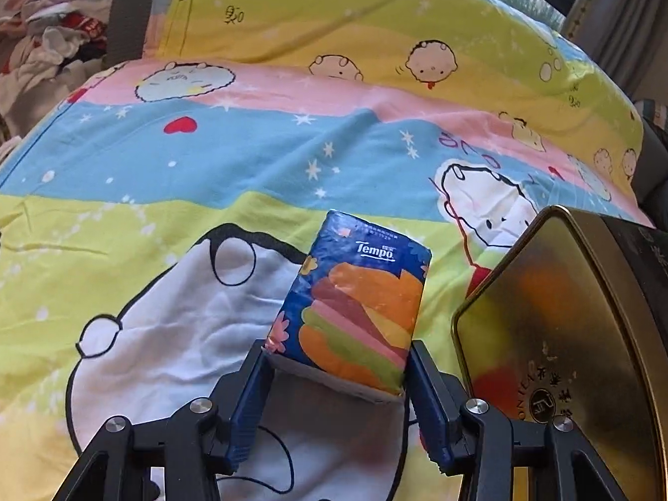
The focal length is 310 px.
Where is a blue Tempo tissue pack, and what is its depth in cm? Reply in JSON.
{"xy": [360, 309], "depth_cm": 10.8}
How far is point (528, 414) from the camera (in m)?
0.091
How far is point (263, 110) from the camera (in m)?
0.215
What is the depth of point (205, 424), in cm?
6.9
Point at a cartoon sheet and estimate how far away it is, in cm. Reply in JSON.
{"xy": [253, 172], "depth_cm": 16.9}
